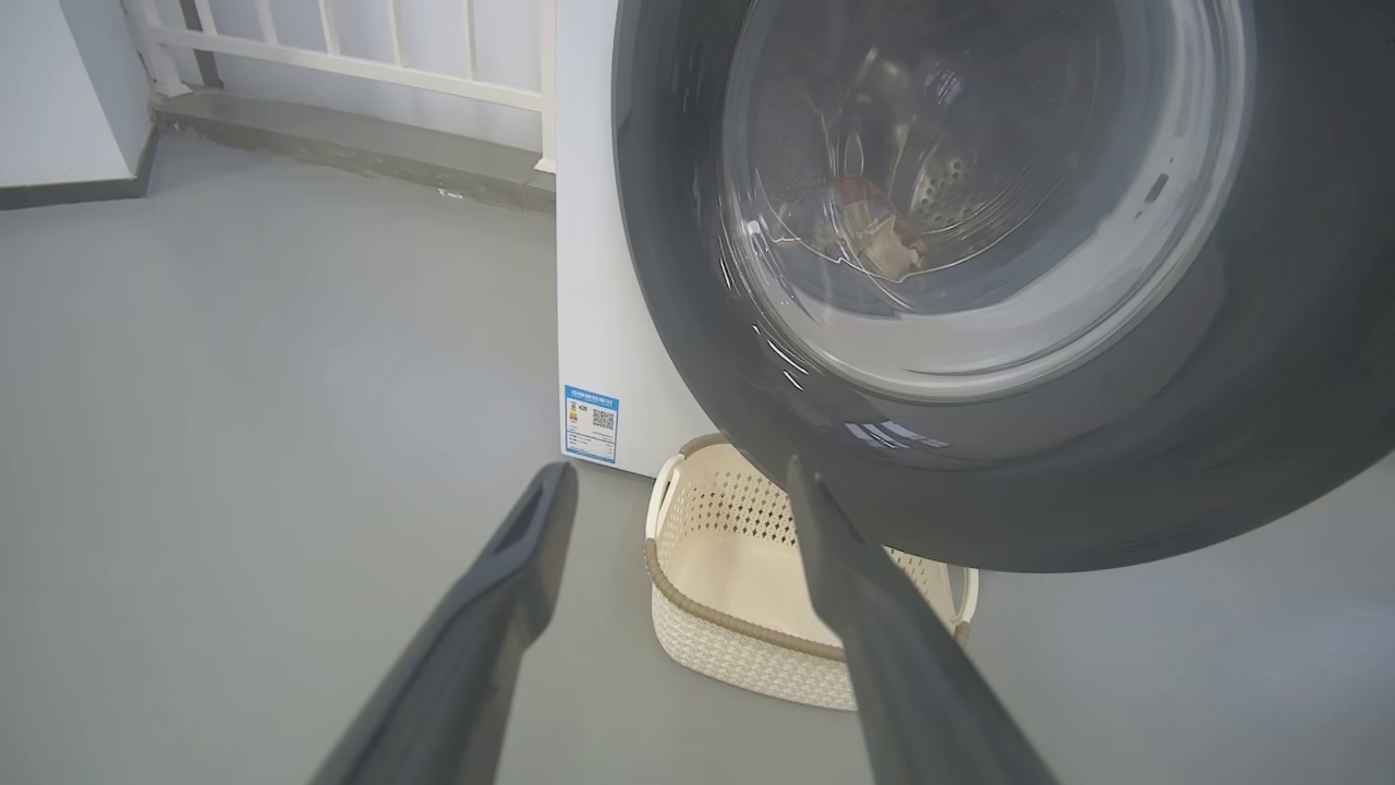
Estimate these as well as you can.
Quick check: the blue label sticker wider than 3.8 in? no
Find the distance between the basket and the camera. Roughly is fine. 15 in
